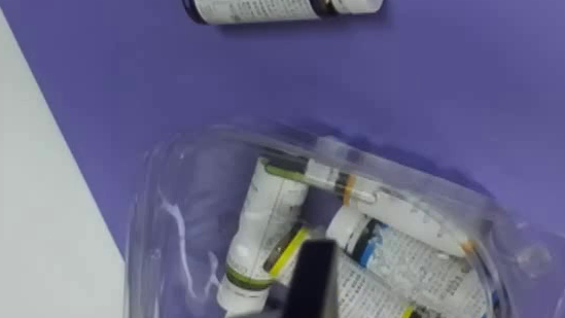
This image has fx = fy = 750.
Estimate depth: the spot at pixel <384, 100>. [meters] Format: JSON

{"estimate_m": 0.307}

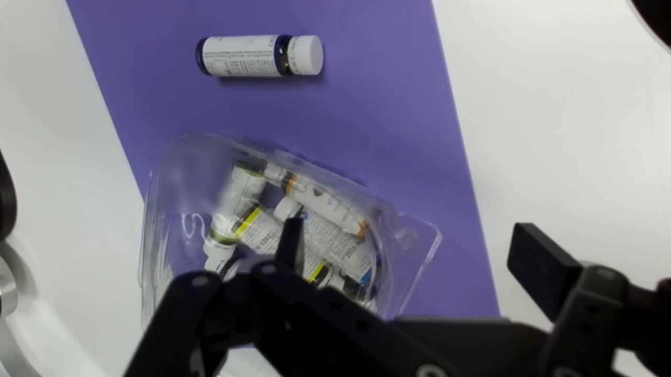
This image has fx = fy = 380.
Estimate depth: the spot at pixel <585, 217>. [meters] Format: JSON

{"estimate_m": 0.213}

